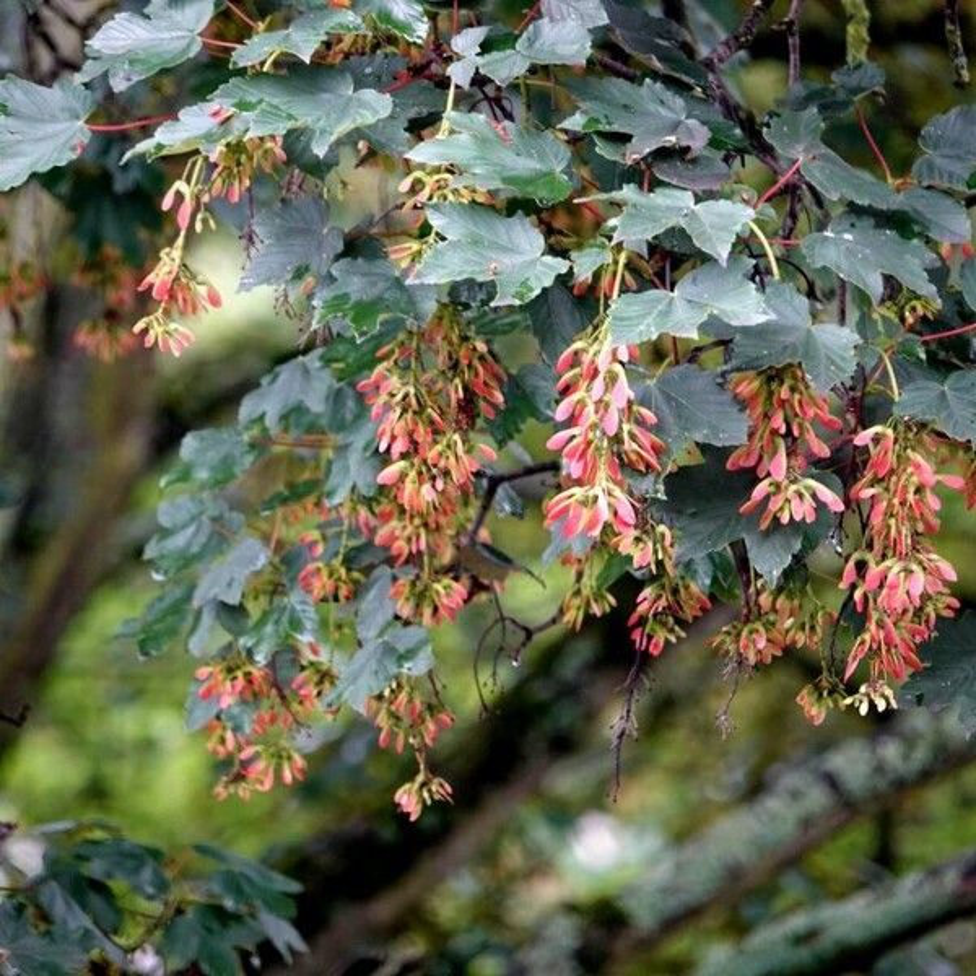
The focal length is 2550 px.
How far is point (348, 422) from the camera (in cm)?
173.7
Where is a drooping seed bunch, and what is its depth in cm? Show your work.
Pixel: (431, 456)
Edge pixels: (422, 622), (441, 309)
Size in pixels = √((441 − 422)² + (622 − 309)²) = 314 px
Physical size ≈ 18.1 cm
Distance from the camera = focal length × physical size / size in pixels = 2550 × 18.1 / 314 = 147.0 cm
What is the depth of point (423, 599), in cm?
162.5
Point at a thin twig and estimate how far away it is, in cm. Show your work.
Pixel: (627, 716)
Edge pixels: (612, 801), (641, 651)
Size in pixels = √((641 − 612)² + (801 − 651)²) = 153 px
Physical size ≈ 9.2 cm
Distance from the camera = focal length × physical size / size in pixels = 2550 × 9.2 / 153 = 153.3 cm
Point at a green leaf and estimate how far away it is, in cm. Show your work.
Pixel: (859, 181)
Edge pixels: (768, 129), (968, 236)
Size in pixels = √((968 − 768)² + (236 − 129)²) = 227 px
Physical size ≈ 13.2 cm
Distance from the camera = focal length × physical size / size in pixels = 2550 × 13.2 / 227 = 148.3 cm
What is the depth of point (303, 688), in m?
1.698
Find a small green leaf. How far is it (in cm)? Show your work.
Pixel: (303, 104)
Edge pixels: (210, 100), (391, 109)
Size in pixels = √((391 − 210)² + (109 − 100)²) = 181 px
Physical size ≈ 10.0 cm
Distance from the camera = focal length × physical size / size in pixels = 2550 × 10.0 / 181 = 140.9 cm
